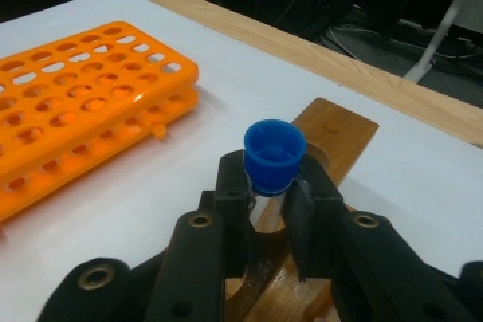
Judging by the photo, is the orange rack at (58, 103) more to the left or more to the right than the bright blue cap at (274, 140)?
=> left
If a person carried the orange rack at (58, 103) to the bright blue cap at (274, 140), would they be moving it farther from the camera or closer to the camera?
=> closer
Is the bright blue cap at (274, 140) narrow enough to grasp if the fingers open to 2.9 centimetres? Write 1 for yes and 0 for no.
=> 1
